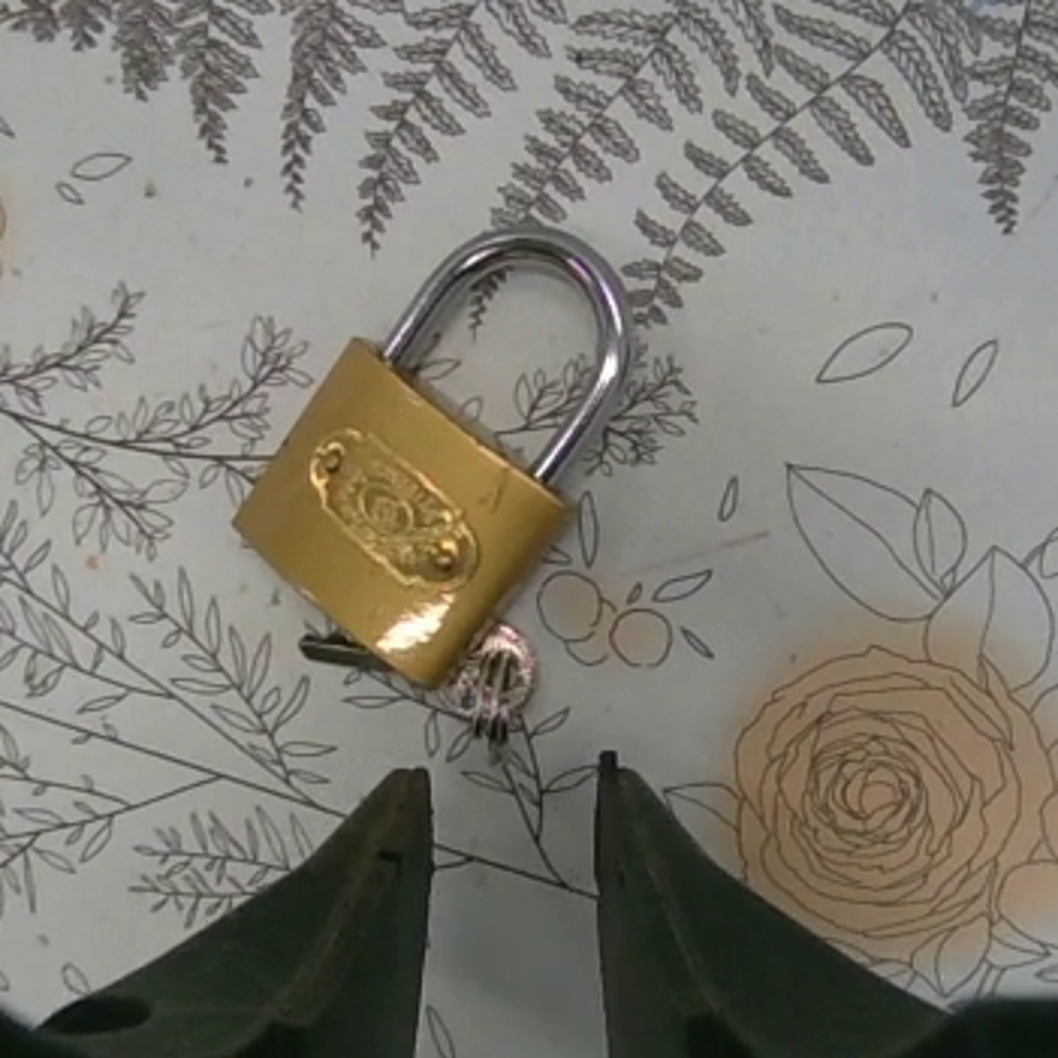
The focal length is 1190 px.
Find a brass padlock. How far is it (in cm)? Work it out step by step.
Location: (390, 510)
Endpoints: (324, 607), (596, 257)
Span in pixels = √((596 − 324)² + (607 − 257)²) = 443 px
Real span ≈ 5.7 cm
Distance from the camera = focal length × real span ÷ span in pixels = 1190 × 5.7 ÷ 443 = 15.3 cm
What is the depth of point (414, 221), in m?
0.158
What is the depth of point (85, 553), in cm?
17.6
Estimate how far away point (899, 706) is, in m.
0.153
